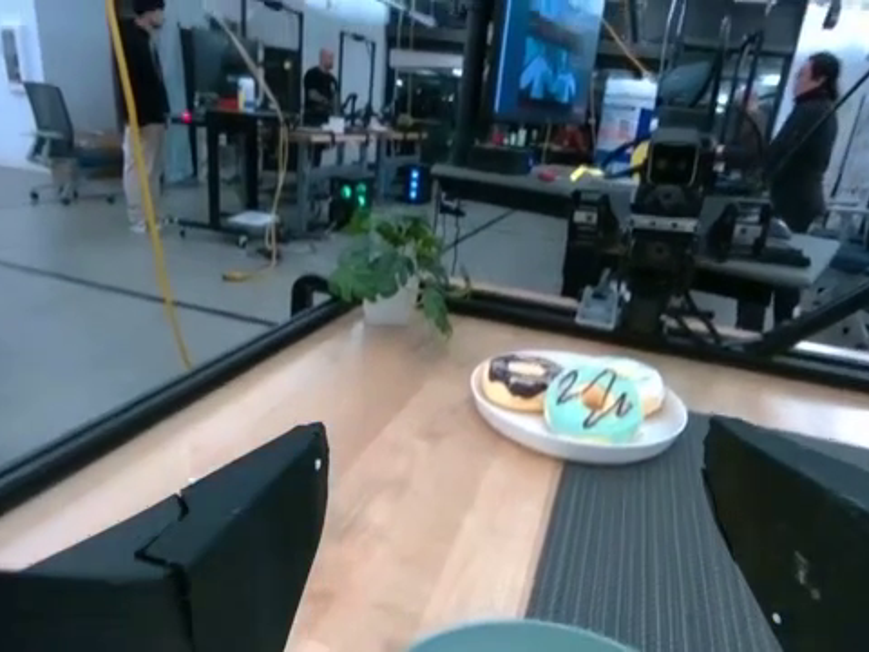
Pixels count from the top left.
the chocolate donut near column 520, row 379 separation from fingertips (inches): 17
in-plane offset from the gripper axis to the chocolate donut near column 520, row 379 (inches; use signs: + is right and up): (2, -7)
